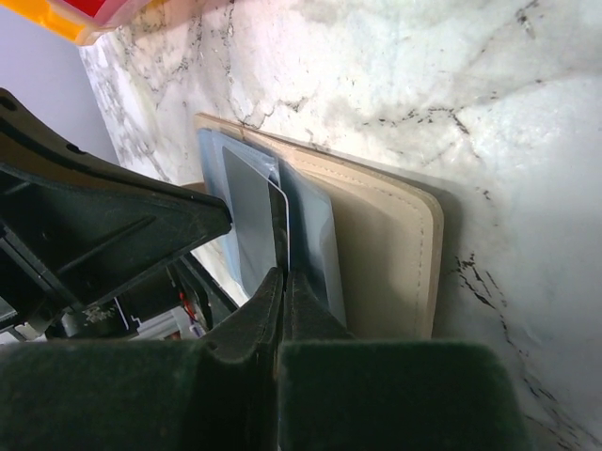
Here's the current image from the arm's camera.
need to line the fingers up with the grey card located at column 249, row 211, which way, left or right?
left

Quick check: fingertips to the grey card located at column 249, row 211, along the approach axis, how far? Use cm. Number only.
3.1

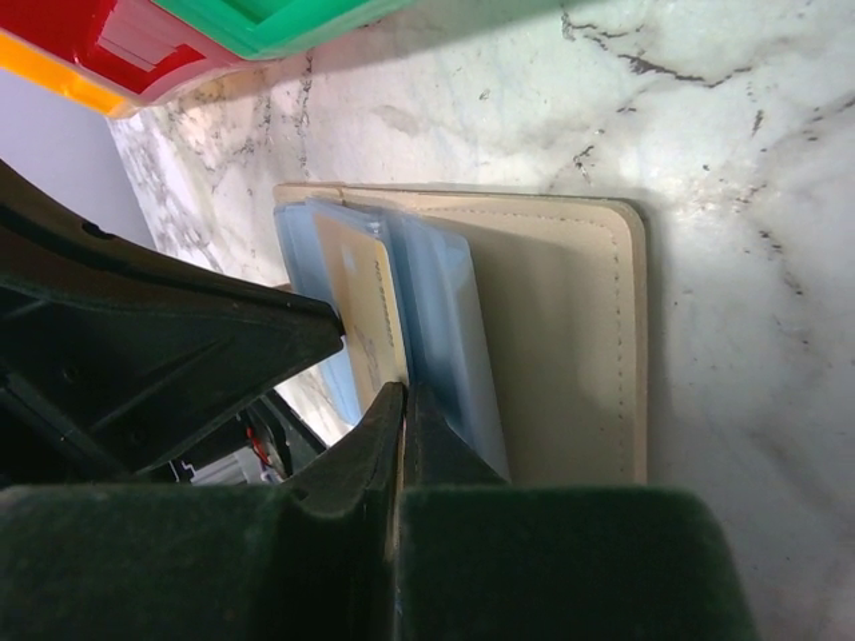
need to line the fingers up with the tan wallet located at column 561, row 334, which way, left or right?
right

